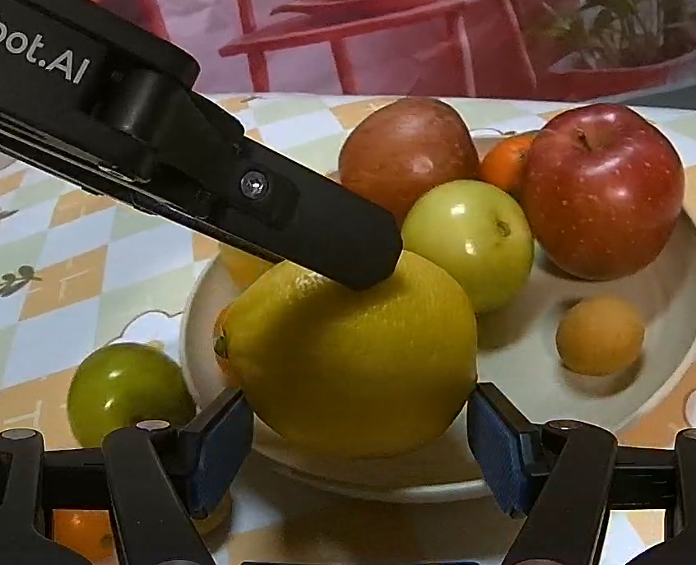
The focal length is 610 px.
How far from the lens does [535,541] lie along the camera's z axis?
0.217 ft

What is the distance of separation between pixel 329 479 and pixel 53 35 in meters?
0.13

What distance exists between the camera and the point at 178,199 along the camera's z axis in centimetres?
9.9

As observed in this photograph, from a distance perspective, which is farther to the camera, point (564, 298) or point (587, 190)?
point (564, 298)

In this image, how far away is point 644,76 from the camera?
38.19 inches

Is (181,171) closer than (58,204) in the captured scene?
Yes

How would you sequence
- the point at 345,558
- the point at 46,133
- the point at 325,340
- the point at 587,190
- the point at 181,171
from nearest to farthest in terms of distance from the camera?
the point at 46,133
the point at 181,171
the point at 325,340
the point at 345,558
the point at 587,190

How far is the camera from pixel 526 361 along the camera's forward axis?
7.93 inches

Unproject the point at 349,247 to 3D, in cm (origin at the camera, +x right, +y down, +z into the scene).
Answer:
(0.0, -0.7, 12.1)

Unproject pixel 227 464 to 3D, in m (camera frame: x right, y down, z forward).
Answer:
(-0.023, 0.034, 0.110)

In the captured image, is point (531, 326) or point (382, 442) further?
point (531, 326)

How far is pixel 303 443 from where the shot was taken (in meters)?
0.13

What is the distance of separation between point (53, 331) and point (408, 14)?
0.74m

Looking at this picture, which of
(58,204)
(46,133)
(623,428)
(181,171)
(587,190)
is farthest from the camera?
(58,204)

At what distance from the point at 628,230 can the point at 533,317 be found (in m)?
0.05

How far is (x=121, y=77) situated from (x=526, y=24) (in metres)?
0.95

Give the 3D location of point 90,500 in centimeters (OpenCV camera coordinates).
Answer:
(-4.1, 3.5, 8.7)

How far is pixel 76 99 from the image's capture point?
71mm

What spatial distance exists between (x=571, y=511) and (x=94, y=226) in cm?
37.2

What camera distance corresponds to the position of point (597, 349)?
0.17 meters

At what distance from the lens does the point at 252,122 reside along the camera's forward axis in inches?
18.01

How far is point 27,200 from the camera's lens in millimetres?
456

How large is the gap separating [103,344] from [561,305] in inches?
8.06
